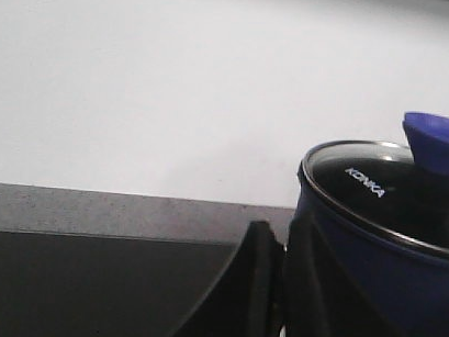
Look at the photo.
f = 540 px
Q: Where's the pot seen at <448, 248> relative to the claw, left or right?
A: right
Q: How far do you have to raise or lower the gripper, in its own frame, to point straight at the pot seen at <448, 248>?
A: down 3.7 inches
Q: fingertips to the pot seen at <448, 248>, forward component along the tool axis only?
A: around 5.4 inches
